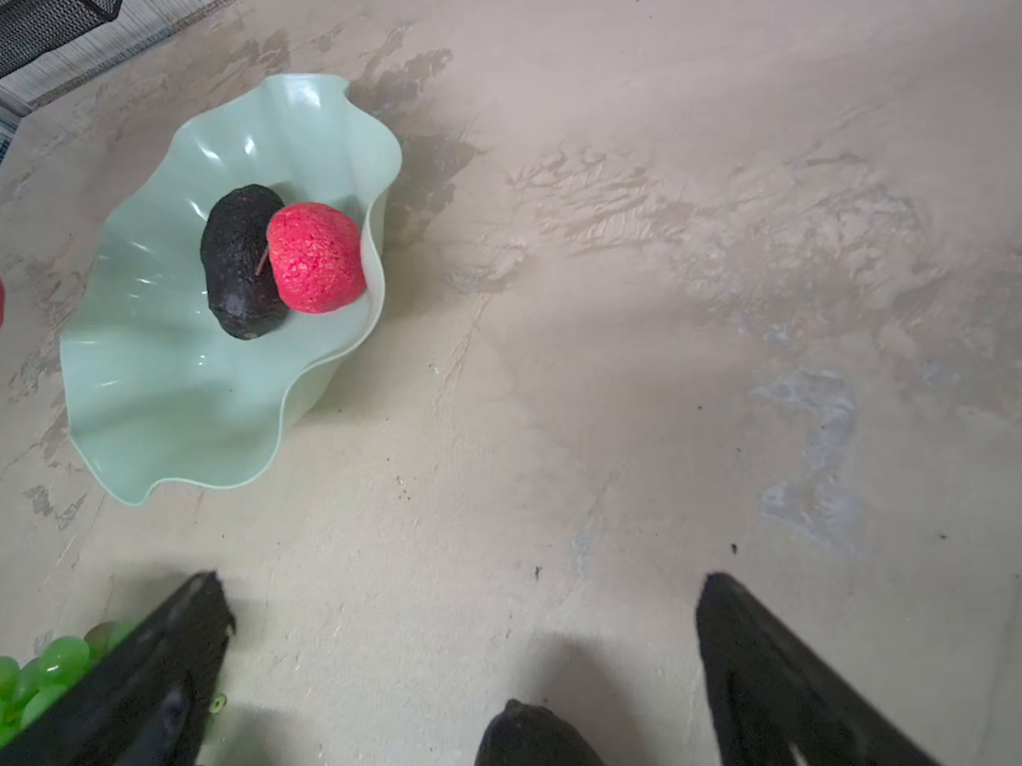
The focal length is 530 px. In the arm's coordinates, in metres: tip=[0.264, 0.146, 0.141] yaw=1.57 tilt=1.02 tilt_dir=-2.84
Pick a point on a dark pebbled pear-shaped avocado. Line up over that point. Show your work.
Dark pebbled pear-shaped avocado: pixel (247, 305)
Where the gripper would land: (609, 609)
Error right in the picture ≈ -0.173 m
Error up in the picture ≈ 0.144 m
Picture right, in the arm's axes = (cos(yaw), sin(yaw)) = (cos(1.57), sin(1.57)) = (0.001, 1.000)
Picture up, in the arm's axes = (-sin(yaw), cos(yaw)) = (-1.000, 0.001)
Move = error right × picture right + error up × picture up = -0.173 × (0.001, 1.000) + 0.144 × (-1.000, 0.001) = (-0.144, -0.173) m
New position = tip + move = (0.264, 0.146) + (-0.144, -0.173) = (0.120, -0.027) m
Distance to move = √((-0.144)² + (-0.173)²) = 0.225 m
Already lined up (within 0.02 m)? 0.225 ≥ 0.02, so no
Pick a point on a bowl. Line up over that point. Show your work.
Bowl: pixel (184, 402)
Where the gripper would land: (609, 609)
Error right in the picture ≈ -0.234 m
Error up in the picture ≈ 0.105 m
Picture right, in the arm's axes = (cos(yaw), sin(yaw)) = (cos(1.57), sin(1.57)) = (0.001, 1.000)
Picture up, in the arm's axes = (-sin(yaw), cos(yaw)) = (-1.000, 0.001)
Move = error right × picture right + error up × picture up = -0.234 × (0.001, 1.000) + 0.105 × (-1.000, 0.001) = (-0.105, -0.234) m
New position = tip + move = (0.264, 0.146) + (-0.105, -0.234) = (0.159, -0.088) m
Distance to move = √((-0.105)² + (-0.234)²) = 0.256 m
Already lined up (within 0.02 m)? 0.256 ≥ 0.02, so no
